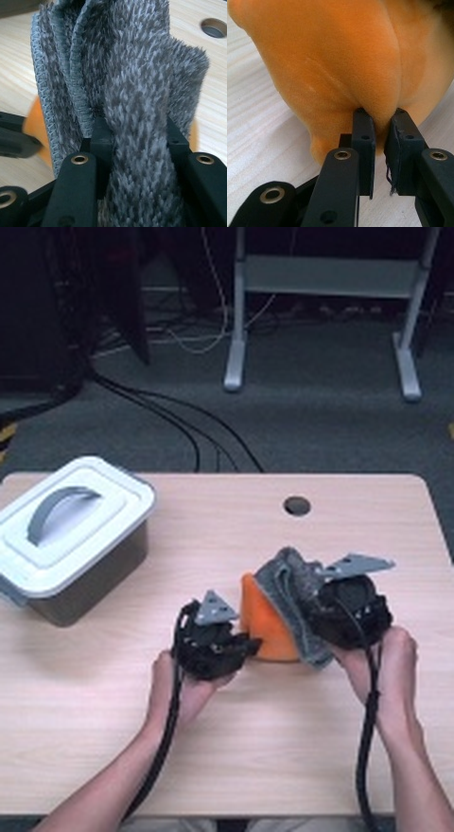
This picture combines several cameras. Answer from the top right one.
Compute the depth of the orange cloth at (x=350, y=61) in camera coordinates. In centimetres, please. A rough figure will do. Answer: Approx. 8 cm
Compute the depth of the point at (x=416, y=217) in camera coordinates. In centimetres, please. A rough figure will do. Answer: Approx. 13 cm
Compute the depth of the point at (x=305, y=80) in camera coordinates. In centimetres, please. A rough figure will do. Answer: Approx. 9 cm
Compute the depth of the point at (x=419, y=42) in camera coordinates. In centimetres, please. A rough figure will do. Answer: Approx. 10 cm
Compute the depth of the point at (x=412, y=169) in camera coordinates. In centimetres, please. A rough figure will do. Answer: Approx. 8 cm
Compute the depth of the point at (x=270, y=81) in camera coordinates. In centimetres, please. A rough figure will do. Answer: Approx. 19 cm
